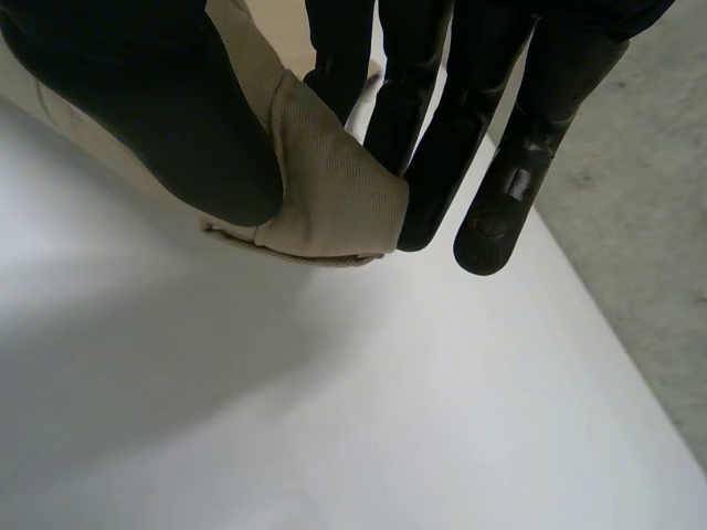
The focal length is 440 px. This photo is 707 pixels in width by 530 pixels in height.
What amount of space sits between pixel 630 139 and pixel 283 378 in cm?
55.2

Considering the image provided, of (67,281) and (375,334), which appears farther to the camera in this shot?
(375,334)

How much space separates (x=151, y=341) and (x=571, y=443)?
0.34 m

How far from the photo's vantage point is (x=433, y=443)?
0.803ft

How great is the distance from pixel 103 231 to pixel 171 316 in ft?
0.15

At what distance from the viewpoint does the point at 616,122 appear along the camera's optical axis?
1.794ft

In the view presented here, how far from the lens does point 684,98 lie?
0.50 meters

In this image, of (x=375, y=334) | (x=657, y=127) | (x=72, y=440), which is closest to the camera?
(x=72, y=440)

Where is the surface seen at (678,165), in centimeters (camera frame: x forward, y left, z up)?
(51.6, -39.4, 11.6)

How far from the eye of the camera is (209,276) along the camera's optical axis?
204 millimetres

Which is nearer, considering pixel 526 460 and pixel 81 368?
pixel 81 368

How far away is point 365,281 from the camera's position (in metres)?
0.28

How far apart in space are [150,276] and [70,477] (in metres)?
0.08

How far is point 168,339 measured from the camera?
0.17 meters

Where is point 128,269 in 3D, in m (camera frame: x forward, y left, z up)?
(0.179, 0.091, -0.004)

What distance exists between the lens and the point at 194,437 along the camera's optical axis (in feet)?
0.54

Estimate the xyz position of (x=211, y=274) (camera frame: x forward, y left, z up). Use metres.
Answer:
(0.205, 0.065, -0.006)

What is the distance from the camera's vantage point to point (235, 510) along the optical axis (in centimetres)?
16.0

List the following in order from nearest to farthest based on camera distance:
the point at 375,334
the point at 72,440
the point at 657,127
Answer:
the point at 72,440 < the point at 375,334 < the point at 657,127

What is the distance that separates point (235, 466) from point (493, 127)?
1.974 ft

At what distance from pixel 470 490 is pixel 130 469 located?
0.604ft

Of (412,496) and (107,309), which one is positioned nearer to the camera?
(107,309)

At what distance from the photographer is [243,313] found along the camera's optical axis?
206mm
